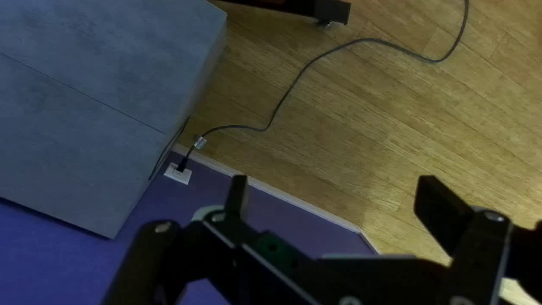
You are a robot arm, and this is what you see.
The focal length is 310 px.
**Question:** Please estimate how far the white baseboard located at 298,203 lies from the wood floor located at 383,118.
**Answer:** 0.60m

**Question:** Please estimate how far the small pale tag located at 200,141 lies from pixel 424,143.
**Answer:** 1.18m

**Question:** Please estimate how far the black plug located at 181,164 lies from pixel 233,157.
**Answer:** 0.37m

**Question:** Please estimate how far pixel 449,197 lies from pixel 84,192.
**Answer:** 0.61m

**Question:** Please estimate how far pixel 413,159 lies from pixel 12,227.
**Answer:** 1.65m

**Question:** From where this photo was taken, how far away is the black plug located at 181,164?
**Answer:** 1.14m

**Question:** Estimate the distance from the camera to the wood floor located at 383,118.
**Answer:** 1.56m

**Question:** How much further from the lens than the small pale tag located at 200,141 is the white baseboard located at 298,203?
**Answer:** 0.45m

